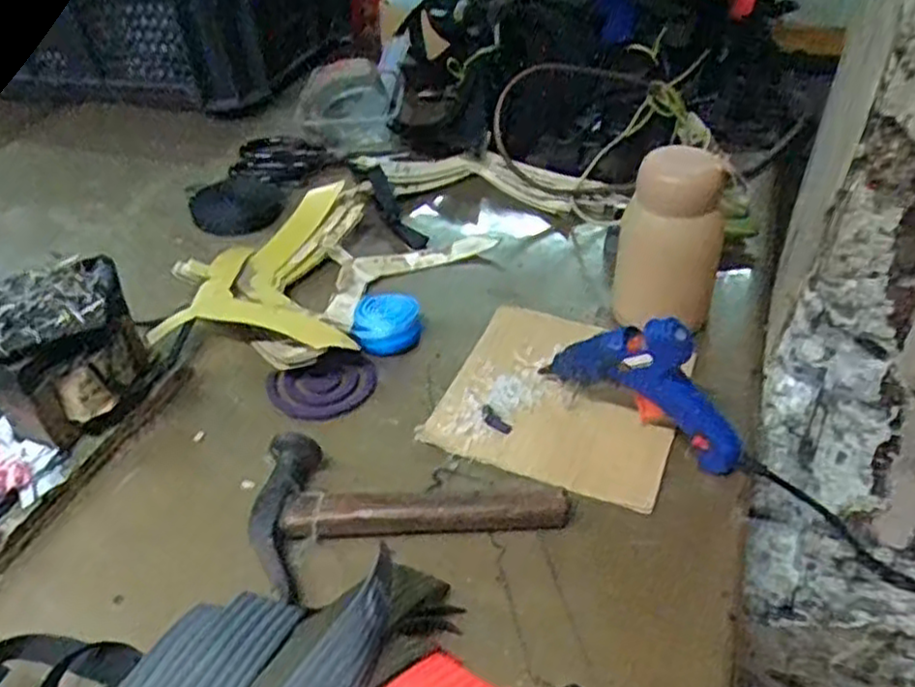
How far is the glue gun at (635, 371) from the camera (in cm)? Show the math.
Edge pixels: (554, 355), (741, 465)
Physical size ~ 13.8 cm
Size in the image = sqrt((741 - 554)**2 + (465 - 355)**2) = 217 px
Focal length ~ 740 px
Depth = focal length * physical size / size in the image = 740 * 13.8 / 217 = 47.1 cm
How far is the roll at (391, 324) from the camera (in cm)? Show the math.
Edge pixels: (351, 325), (422, 325)
Physical size ~ 5.5 cm
Size in the image = 422 - 351 = 71 px
Depth = focal length * physical size / size in the image = 740 * 5.5 / 71 = 57.3 cm
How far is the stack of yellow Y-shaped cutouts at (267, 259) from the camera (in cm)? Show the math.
Edge pixels: (147, 341), (356, 343)
Physical size ~ 17.9 cm
Size in the image = sqrt((356 - 147)**2 + (343 - 341)**2) = 209 px
Depth = focal length * physical size / size in the image = 740 * 17.9 / 209 = 63.4 cm
